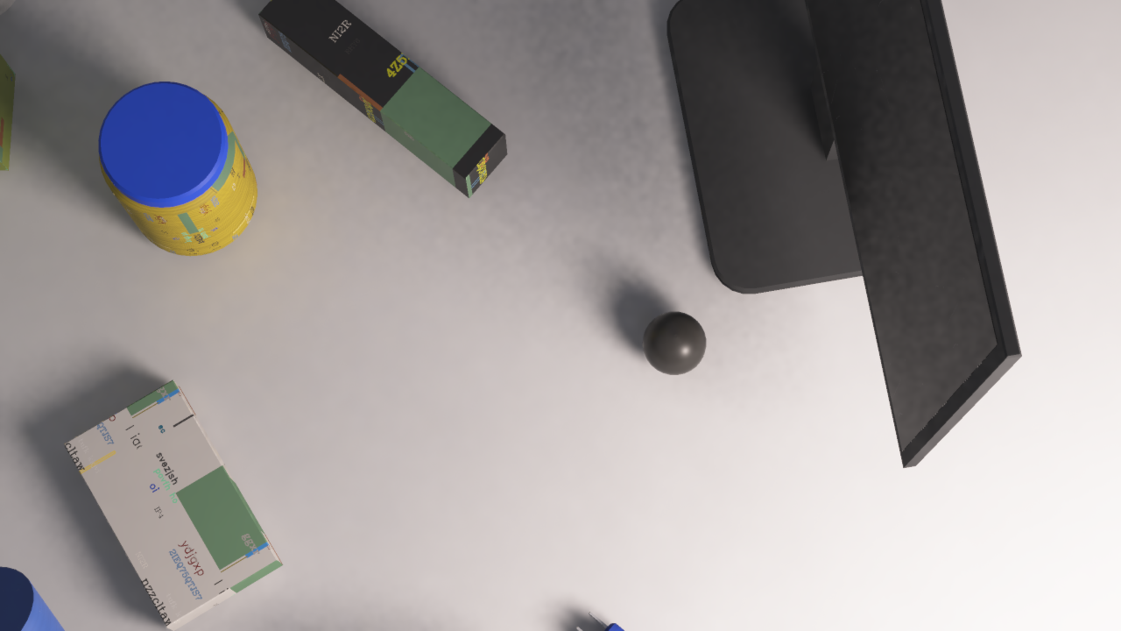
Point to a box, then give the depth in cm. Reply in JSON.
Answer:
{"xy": [388, 88], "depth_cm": 143.7}

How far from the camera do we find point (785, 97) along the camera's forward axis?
4.828 ft

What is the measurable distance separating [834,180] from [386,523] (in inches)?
15.12

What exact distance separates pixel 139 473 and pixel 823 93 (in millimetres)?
521

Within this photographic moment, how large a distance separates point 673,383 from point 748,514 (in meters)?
0.102

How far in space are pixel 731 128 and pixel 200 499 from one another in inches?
17.32

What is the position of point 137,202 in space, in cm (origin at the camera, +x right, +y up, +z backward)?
(-26.8, 7.2, -134.8)

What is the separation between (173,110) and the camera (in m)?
1.351

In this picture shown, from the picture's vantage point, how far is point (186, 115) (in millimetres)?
1350

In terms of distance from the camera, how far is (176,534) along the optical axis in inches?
54.62

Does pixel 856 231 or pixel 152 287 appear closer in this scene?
pixel 856 231

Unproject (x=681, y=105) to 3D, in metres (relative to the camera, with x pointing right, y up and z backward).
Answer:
(0.084, 0.146, -1.473)

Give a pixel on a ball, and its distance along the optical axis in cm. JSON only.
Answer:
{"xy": [674, 343], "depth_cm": 139.9}

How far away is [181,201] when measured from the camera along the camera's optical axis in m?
1.344

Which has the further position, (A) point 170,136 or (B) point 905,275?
(A) point 170,136

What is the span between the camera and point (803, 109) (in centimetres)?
147.0

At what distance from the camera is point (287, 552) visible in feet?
4.628

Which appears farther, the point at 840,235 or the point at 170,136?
the point at 840,235

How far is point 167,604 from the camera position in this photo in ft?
4.517
